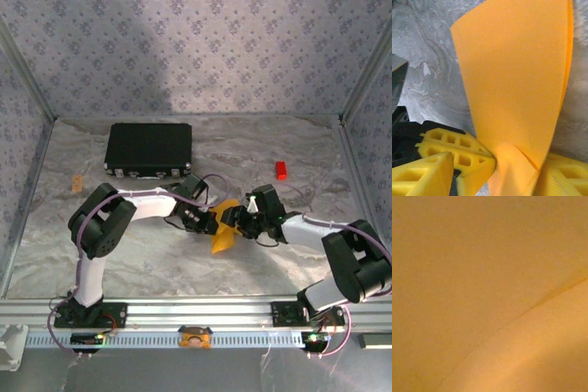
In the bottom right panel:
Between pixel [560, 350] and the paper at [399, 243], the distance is 6.0 cm.
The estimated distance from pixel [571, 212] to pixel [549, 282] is 2.0 cm.
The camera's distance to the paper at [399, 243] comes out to 6.7 cm.
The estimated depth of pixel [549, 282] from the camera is 9.7 cm.
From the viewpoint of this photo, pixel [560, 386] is 10.7 cm away.
